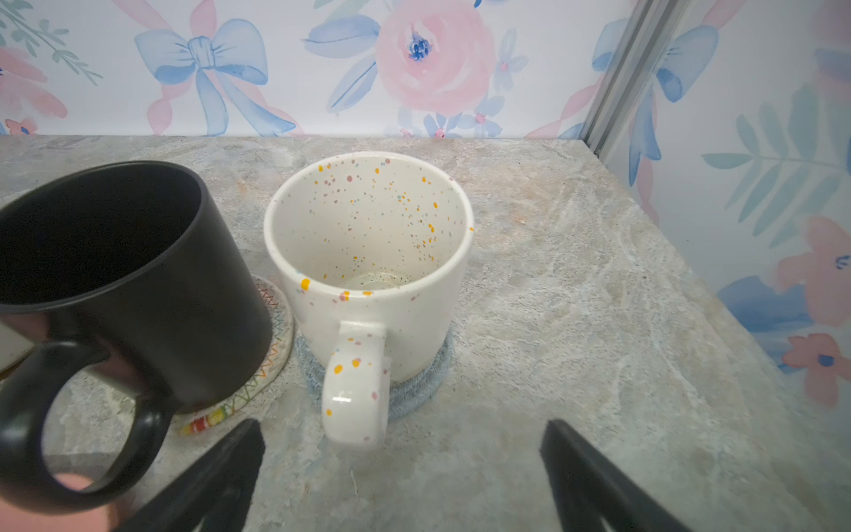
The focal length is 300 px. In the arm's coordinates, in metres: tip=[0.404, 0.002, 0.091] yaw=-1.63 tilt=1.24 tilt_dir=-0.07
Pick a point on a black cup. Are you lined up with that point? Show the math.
Black cup: pixel (128, 291)
Going straight down, the gripper lands at: (403, 490)
Error right in the image ≈ -0.099 m
Error up in the image ≈ 0.036 m
Image right, in the arm's axes = (cos(yaw), sin(yaw)) = (cos(-1.63), sin(-1.63)) = (-0.059, -0.998)
Image up, in the arm's axes = (-sin(yaw), cos(yaw)) = (0.998, -0.059)
Move = error right × image right + error up × image up = -0.099 × (-0.059, -0.998) + 0.036 × (0.998, -0.059) = (0.042, 0.097) m
New position = tip + move = (0.404, 0.002) + (0.042, 0.097) = (0.446, 0.099) m
Length of the move = √(0.042² + 0.097²) = 0.106 m
Lined up (within 0.02 m)? 0.106 ≥ 0.02, so no
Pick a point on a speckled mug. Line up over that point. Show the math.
Speckled mug: pixel (368, 224)
Going straight down, the gripper lands at: (403, 490)
Error right in the image ≈ -0.025 m
Error up in the image ≈ 0.115 m
Image right, in the arm's axes = (cos(yaw), sin(yaw)) = (cos(-1.63), sin(-1.63)) = (-0.059, -0.998)
Image up, in the arm's axes = (-sin(yaw), cos(yaw)) = (0.998, -0.059)
Move = error right × image right + error up × image up = -0.025 × (-0.059, -0.998) + 0.115 × (0.998, -0.059) = (0.116, 0.018) m
New position = tip + move = (0.404, 0.002) + (0.116, 0.018) = (0.520, 0.020) m
Length of the move = √(0.116² + 0.018²) = 0.117 m
Lined up before moving (within 0.02 m)? 0.117 ≥ 0.02, so no
